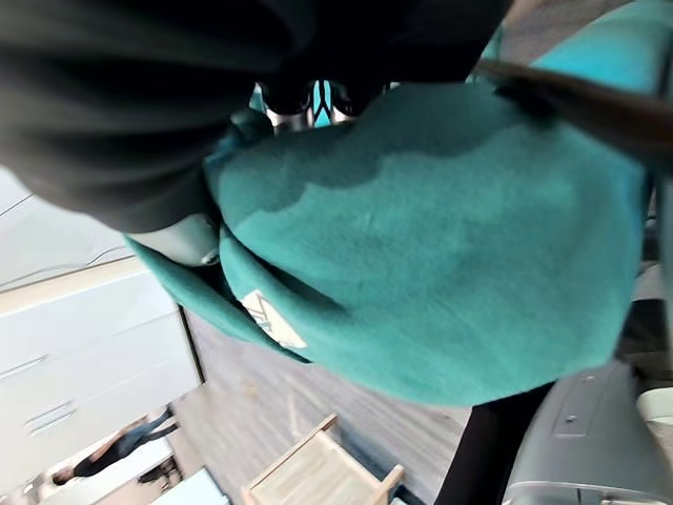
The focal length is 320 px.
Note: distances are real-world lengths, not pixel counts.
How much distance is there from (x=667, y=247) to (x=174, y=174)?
0.16 metres

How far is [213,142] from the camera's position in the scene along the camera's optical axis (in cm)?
6.4

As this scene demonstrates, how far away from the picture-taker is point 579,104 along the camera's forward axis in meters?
0.06

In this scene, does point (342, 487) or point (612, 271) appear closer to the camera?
point (612, 271)

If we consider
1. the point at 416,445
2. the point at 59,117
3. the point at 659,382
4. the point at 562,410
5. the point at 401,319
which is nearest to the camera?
the point at 59,117

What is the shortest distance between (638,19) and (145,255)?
229 millimetres

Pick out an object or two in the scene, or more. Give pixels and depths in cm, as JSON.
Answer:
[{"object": "green cloth", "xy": [421, 264], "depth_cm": 6.6}]

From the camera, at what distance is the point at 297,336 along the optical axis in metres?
0.08

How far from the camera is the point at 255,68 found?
0.06 metres

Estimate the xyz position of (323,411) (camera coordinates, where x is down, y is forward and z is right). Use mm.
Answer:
(681, 1470, -22)

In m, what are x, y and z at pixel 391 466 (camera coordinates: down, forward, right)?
(0.770, 1.211, 0.243)

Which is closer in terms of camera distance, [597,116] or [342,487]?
[597,116]

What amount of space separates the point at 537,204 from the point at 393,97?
0.04 m

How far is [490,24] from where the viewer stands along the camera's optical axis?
60 millimetres

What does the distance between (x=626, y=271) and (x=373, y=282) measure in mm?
70

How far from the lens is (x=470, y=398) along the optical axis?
0.08 m

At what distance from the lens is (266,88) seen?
0.271 ft

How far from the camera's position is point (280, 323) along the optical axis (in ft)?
0.27
